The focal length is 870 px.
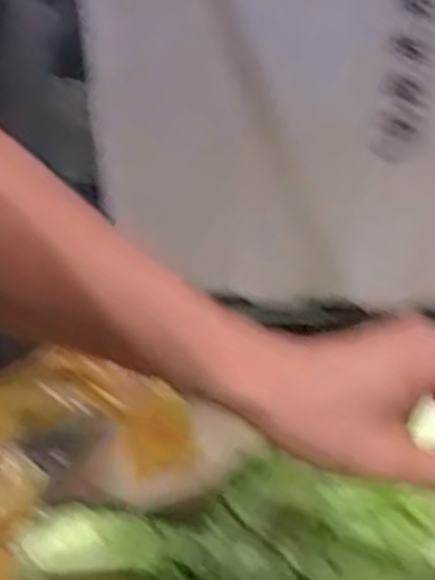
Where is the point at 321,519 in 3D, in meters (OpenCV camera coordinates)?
(0.081, 0.177, 0.671)

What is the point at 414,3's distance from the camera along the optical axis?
0.606 metres

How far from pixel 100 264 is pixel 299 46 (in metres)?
0.303

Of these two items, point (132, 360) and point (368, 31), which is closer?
point (132, 360)

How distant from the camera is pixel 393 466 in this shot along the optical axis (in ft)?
1.323

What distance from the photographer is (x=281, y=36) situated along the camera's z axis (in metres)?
0.636

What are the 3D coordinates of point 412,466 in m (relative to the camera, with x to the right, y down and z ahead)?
(0.091, 0.083, 0.403)

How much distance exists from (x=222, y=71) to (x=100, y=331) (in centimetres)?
32.3

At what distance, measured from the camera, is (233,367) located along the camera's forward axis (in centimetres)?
41.8

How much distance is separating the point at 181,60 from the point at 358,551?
405 mm

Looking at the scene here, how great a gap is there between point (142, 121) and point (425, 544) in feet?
1.399

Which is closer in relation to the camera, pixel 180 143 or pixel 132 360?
pixel 132 360

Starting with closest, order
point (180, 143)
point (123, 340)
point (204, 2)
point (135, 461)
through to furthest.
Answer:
1. point (123, 340)
2. point (204, 2)
3. point (135, 461)
4. point (180, 143)

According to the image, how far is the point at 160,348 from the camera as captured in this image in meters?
0.423

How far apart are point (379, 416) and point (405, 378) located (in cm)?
2.1

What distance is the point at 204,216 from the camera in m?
0.829

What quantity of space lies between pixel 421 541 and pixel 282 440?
30.3 centimetres

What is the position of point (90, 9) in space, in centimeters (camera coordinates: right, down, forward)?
(-9.6, -21.4, 66.5)

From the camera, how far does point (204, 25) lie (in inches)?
25.25

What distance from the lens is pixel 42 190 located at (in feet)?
1.368

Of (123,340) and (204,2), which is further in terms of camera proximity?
(204,2)

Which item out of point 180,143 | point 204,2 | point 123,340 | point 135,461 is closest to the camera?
point 123,340

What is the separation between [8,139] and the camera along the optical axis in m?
0.421
